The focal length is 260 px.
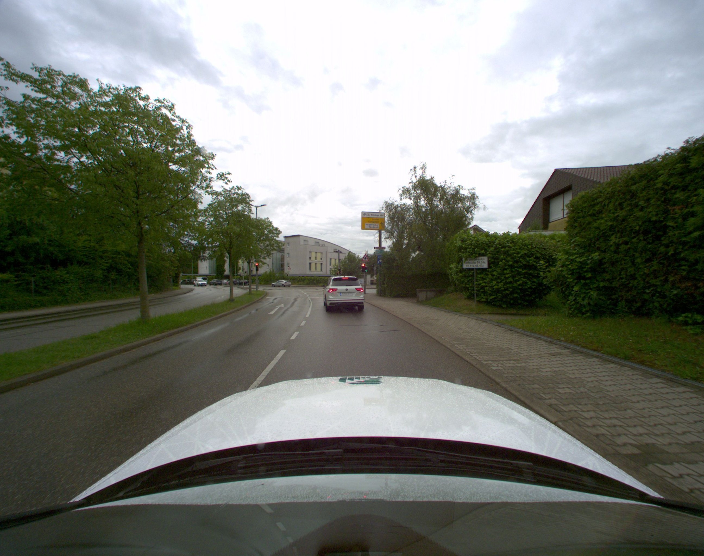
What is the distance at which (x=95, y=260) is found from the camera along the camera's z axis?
19396mm

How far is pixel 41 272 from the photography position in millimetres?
15699

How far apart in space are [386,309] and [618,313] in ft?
26.1

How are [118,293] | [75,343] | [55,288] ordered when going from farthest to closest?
1. [118,293]
2. [55,288]
3. [75,343]

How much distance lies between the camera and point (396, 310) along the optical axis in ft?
39.0

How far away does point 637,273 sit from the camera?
17.1ft

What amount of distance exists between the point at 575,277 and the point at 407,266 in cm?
1208

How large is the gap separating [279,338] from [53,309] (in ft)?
55.0

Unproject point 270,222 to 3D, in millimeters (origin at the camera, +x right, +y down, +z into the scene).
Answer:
(-7259, -4465, 22229)

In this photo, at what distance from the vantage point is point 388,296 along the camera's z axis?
66.2ft

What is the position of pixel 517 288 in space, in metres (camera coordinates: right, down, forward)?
(6.02, 0.46, 9.87)

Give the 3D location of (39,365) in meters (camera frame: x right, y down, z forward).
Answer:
(-5.38, 1.49, 4.46)

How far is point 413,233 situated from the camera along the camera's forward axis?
57.1ft

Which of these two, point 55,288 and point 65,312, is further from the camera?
point 55,288

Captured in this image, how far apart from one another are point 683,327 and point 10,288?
24.5 metres

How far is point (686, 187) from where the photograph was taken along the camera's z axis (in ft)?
14.5

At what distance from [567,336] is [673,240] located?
2.37 metres

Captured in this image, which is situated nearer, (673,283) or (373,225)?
(673,283)

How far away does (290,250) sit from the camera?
70.2m

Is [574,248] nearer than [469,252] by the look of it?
Yes

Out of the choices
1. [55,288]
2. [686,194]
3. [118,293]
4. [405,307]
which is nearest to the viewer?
[686,194]

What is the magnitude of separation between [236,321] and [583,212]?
1118cm

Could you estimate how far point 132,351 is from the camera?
582 cm
